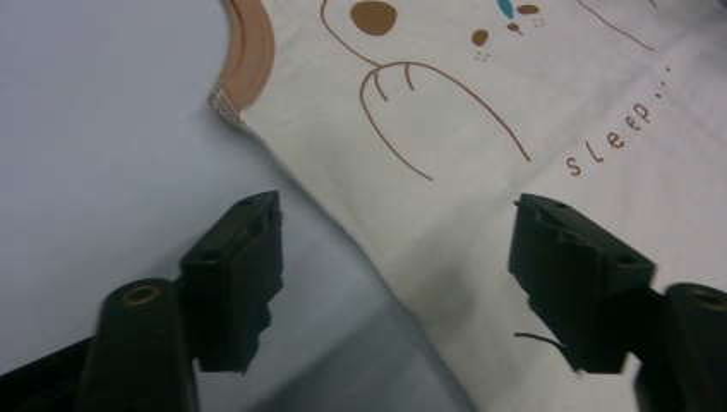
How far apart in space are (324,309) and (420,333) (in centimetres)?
3.0

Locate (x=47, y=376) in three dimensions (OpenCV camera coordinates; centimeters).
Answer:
(-5.0, 2.7, 5.9)

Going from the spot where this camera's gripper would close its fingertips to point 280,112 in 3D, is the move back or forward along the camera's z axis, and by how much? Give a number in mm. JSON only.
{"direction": "forward", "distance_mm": 24}

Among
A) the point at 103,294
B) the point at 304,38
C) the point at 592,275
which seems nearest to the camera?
the point at 592,275

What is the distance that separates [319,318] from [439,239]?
47mm

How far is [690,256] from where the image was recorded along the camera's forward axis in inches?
5.47

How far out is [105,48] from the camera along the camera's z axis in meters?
0.139

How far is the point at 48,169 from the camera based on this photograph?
115 mm

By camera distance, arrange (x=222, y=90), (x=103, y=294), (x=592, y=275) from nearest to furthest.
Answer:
(x=592, y=275) → (x=103, y=294) → (x=222, y=90)

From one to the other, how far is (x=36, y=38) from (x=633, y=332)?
201 mm

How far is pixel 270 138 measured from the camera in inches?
5.17

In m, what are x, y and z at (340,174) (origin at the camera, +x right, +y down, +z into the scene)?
(-0.008, -0.011, 0.130)

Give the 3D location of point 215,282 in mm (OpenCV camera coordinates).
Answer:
(-26, 13, 66)

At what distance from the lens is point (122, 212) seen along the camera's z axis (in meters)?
0.113

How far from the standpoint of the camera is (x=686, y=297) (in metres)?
0.061

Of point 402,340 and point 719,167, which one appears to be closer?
point 402,340

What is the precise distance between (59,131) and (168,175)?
0.040 metres

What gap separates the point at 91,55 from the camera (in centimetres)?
13.6

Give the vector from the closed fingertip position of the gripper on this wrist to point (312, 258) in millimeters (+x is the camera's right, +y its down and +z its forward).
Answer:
(-25, 9, 3)

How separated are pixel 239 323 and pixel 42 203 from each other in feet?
0.284

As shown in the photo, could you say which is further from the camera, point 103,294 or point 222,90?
point 222,90

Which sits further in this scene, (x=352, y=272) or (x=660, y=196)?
(x=660, y=196)

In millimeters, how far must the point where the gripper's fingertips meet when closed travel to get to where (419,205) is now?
21

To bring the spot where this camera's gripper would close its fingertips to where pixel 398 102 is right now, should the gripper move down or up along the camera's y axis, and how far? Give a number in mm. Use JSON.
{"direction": "up", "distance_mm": 49}

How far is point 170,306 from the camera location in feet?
0.201

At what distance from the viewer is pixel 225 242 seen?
0.072 meters

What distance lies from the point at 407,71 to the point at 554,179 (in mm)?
74
